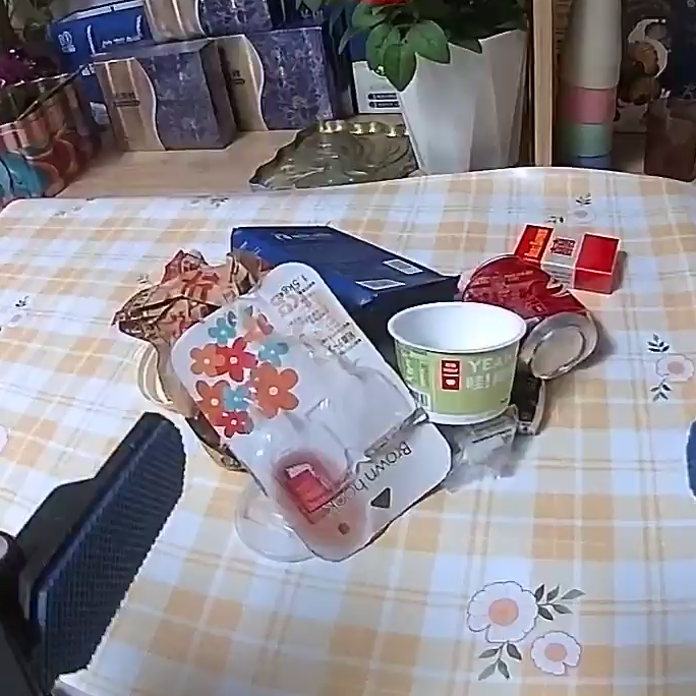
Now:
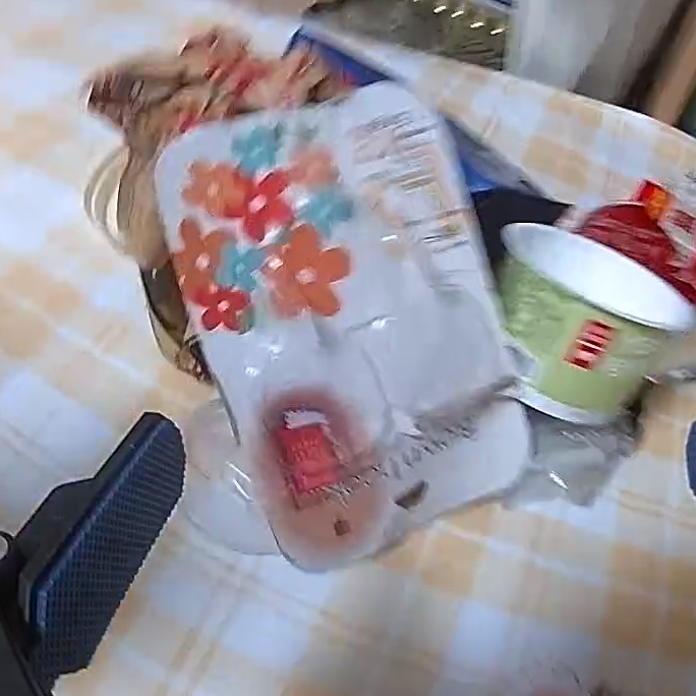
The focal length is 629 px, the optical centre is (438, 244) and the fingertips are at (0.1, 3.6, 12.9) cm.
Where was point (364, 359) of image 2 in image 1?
[322, 426]
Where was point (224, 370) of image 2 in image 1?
[245, 457]
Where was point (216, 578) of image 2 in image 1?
[281, 580]
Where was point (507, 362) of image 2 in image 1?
[412, 401]
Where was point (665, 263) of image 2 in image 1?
[543, 288]
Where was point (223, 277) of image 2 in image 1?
[228, 406]
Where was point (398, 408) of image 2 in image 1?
[352, 448]
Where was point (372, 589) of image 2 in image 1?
[376, 561]
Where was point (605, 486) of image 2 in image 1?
[521, 458]
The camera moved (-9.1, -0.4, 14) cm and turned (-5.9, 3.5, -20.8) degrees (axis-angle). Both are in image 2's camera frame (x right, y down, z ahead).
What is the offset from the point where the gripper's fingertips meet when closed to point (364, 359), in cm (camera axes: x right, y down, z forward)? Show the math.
Match in image 1: (322, 426)
Lens distortion: too large to triangulate
Depth by eye ~ 21.6 cm
Right of the camera = (x - centre x) * depth / focal length = (364 - 438) * 21.6 / 629 = -2.5 cm
Down from the camera = (y - centre y) * depth / focal length = (359 - 244) * 21.6 / 629 = 3.9 cm
Offset = (right, down, depth) - fingertips = (-2.5, 3.9, 21.6) - (0.1, 3.6, 12.9) = (-2.6, 0.3, 8.7) cm
Between the fingers? no
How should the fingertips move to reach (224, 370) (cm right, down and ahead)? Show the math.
Match in image 1: (245, 457)
Lens distortion: too large to triangulate
Depth by eye ~ 19.7 cm
Right of the camera ~ -7.1 cm
Down from the camera ~ 4.2 cm
Offset = (right, down, depth) - fingertips = (-7.1, 4.2, 19.7) - (0.1, 3.6, 12.9) = (-7.2, 0.6, 6.8) cm
Between the fingers? no
